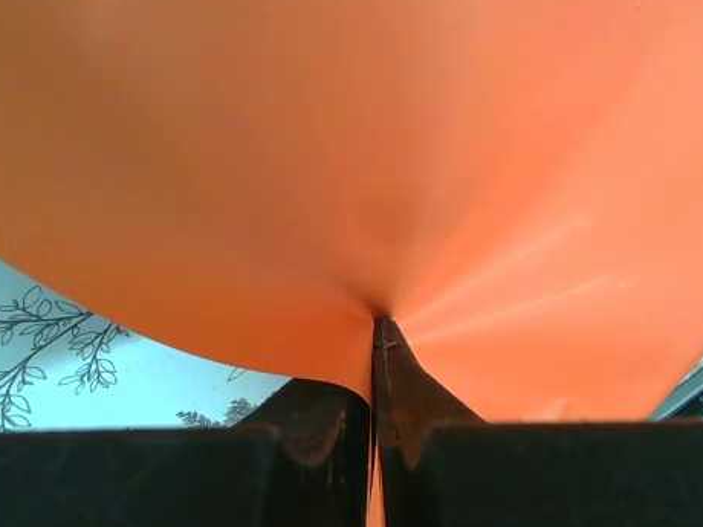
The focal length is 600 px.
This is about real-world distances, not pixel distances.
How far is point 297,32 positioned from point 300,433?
2.73 inches

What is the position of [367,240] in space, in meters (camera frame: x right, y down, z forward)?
(0.004, -0.005, 0.140)

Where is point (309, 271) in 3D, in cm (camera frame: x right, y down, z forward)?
(-1.0, 0.2, 13.7)

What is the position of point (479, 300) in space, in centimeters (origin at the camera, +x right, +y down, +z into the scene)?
(3.7, 1.1, 17.3)

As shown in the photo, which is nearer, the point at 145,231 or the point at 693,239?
the point at 145,231

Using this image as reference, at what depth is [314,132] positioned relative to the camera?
11.9 cm

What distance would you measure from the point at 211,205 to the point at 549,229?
10.2cm

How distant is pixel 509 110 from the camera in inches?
5.56

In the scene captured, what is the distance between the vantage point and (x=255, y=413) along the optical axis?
89mm

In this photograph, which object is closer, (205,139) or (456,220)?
(205,139)

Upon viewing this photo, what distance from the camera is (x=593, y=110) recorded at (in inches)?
6.20

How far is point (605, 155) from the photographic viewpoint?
17.0 cm

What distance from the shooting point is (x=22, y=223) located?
105 mm

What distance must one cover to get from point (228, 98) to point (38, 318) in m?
0.057

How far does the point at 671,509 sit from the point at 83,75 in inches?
3.79

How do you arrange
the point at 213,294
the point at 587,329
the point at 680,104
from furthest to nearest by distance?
the point at 587,329, the point at 680,104, the point at 213,294

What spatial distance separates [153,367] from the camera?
0.459ft

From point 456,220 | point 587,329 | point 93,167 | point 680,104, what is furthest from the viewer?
point 587,329

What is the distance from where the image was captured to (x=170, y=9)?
3.71 inches

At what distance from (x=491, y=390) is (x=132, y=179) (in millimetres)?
142

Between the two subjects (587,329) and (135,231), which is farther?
(587,329)

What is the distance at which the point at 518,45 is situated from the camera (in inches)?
5.21

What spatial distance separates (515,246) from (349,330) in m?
0.064
